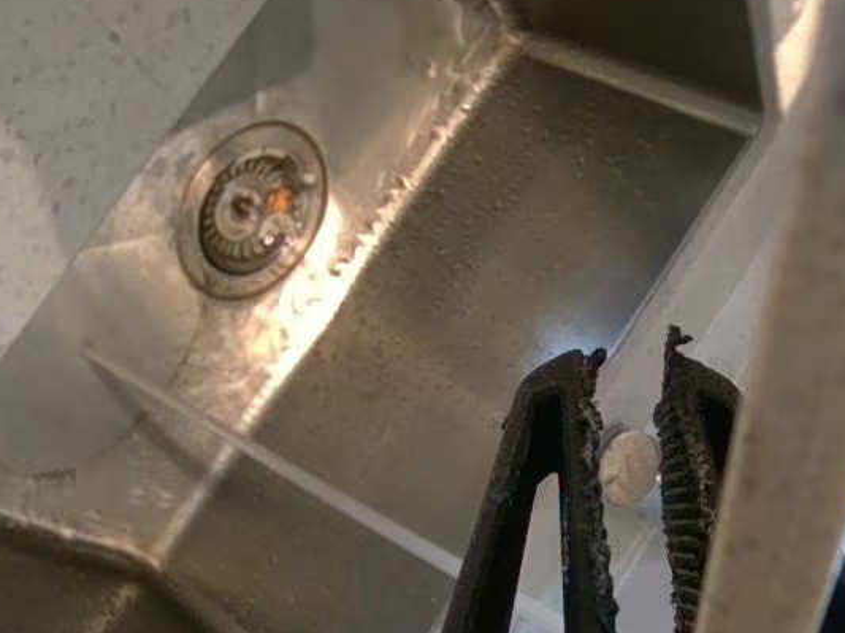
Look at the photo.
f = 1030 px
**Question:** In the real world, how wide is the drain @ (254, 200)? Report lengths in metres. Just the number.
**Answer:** 0.118

